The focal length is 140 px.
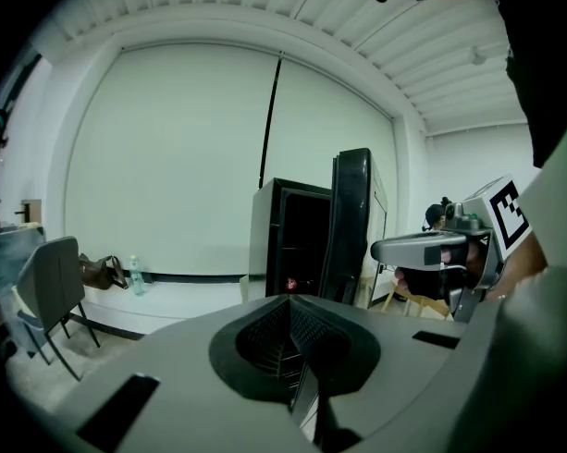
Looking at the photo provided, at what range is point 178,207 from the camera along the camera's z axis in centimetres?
79.7

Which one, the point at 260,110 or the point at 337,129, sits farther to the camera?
the point at 337,129

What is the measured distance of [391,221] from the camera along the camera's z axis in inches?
58.59

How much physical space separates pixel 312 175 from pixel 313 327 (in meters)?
1.15

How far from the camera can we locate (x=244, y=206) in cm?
94.5

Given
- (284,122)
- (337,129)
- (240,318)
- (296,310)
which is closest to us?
(240,318)

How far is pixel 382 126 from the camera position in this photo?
1.37 meters

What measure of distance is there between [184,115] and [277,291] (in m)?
1.23

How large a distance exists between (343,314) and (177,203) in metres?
1.05

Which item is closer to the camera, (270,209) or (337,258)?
(337,258)

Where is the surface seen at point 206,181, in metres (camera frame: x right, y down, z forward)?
(-0.509, -0.298, 0.840)

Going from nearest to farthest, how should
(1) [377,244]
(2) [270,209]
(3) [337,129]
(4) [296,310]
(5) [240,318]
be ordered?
1. (5) [240,318]
2. (4) [296,310]
3. (1) [377,244]
4. (2) [270,209]
5. (3) [337,129]

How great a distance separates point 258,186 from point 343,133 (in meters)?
1.01

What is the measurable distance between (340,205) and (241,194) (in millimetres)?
880

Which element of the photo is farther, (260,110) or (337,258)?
(260,110)

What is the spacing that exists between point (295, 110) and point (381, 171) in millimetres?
1165

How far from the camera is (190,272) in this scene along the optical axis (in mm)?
857

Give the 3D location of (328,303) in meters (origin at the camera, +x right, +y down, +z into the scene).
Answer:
(0.032, 0.054, 0.088)

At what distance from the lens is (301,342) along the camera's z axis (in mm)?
87

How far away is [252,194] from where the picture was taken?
953mm

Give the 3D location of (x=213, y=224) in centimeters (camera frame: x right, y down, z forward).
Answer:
(-47.2, -1.6, 88.5)

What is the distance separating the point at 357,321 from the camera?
0.06 meters

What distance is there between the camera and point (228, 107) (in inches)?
31.78
